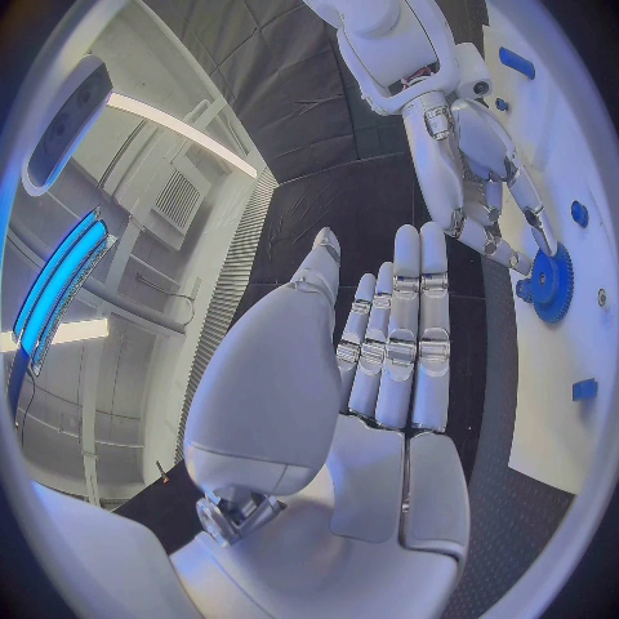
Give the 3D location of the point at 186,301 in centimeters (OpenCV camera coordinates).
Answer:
(-129.6, -8.7, 153.1)

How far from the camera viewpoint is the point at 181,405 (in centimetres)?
119.7

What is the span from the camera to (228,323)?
3.770ft

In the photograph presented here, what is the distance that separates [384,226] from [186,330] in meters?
1.743

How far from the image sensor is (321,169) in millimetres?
1137

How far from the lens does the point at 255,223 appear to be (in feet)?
4.288

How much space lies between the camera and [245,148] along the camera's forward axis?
201.1 centimetres

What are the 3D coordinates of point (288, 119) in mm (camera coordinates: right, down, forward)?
(-154, -1000, 869)

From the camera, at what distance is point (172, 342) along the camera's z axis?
1.482m

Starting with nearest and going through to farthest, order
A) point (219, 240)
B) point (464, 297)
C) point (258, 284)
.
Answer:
point (464, 297)
point (258, 284)
point (219, 240)

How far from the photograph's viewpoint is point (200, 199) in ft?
5.825

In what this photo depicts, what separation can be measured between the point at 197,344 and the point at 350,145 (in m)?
1.667

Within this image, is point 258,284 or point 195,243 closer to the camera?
point 258,284

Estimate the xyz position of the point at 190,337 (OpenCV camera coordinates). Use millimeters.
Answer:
(-1100, 186, 1350)

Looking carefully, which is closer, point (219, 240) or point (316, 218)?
point (316, 218)

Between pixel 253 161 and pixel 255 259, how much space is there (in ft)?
4.508

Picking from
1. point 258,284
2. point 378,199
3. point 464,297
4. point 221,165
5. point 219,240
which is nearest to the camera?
point 464,297

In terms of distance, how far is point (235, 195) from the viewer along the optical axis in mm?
1678

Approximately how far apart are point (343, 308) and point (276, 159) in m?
1.081

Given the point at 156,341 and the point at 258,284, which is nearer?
the point at 258,284

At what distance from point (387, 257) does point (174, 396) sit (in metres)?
1.900

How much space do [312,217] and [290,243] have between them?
0.186 m

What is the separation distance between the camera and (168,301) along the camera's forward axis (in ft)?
5.804
